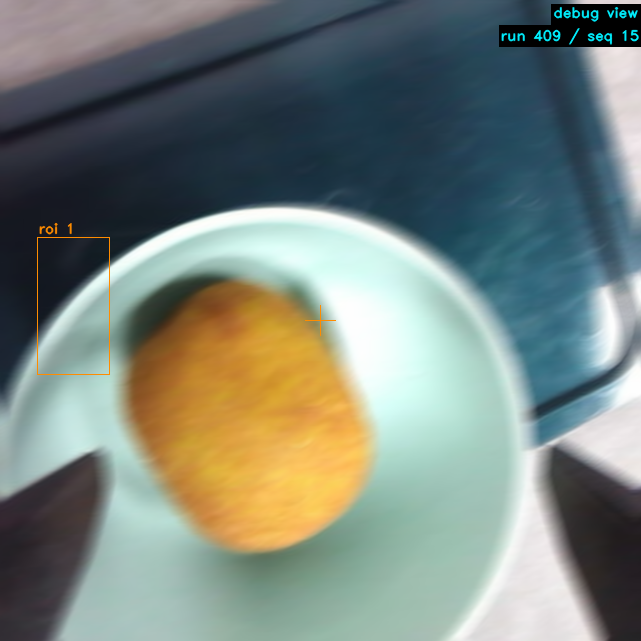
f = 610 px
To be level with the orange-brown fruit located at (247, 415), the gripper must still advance 2.1 cm.
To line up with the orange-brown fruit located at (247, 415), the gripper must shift left.
